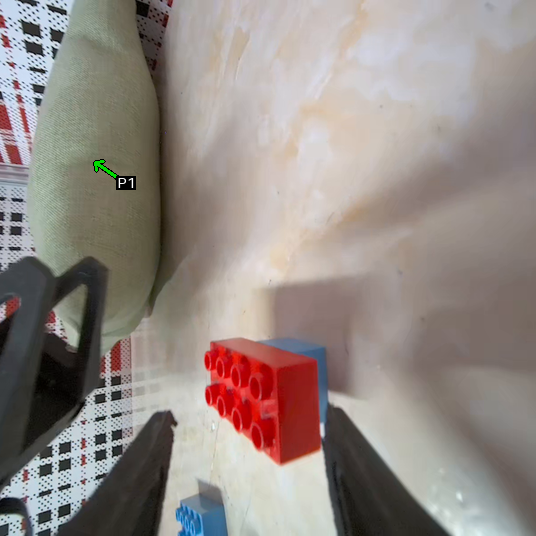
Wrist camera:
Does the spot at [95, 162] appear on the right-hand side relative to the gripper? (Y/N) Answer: N
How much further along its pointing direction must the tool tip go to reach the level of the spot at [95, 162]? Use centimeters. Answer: Approximately 25.3 cm
